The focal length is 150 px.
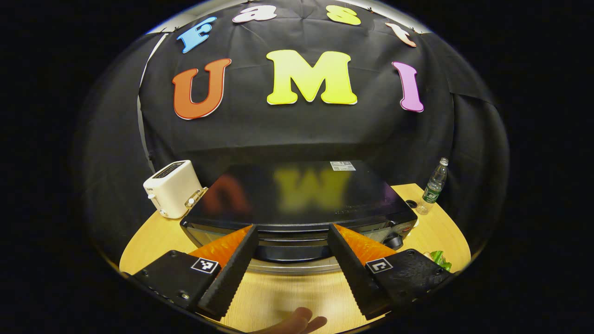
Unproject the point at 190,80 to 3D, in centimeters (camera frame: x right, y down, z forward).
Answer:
(-44.9, -43.7, 39.3)

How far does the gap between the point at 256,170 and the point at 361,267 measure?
0.796 feet

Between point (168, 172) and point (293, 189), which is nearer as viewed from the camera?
point (293, 189)

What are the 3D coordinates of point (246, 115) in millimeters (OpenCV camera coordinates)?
(-171, -220, 472)

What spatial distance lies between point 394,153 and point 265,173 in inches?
22.08

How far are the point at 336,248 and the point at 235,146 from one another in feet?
1.68

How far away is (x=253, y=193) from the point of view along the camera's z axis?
0.20 m

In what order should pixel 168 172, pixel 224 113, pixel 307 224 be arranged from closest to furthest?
pixel 307 224
pixel 168 172
pixel 224 113

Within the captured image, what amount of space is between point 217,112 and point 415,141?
849mm

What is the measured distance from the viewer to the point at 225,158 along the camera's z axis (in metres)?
0.53

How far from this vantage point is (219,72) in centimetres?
40.3

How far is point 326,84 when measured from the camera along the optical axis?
0.44 metres

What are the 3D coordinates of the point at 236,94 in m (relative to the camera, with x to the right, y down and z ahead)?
(-0.213, -0.312, 0.444)

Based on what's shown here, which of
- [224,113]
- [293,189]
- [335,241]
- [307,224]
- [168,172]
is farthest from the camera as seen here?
[224,113]

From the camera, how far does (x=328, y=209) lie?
0.16 m

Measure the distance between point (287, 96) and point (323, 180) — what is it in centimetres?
38.7

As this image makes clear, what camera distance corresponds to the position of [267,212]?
0.16 metres

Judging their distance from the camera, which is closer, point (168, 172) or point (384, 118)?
point (168, 172)

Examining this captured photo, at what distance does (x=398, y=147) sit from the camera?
51.9 centimetres

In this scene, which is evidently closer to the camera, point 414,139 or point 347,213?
point 347,213

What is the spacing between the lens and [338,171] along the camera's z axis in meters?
0.25

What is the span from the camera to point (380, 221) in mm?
135

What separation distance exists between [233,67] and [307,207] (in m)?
0.61
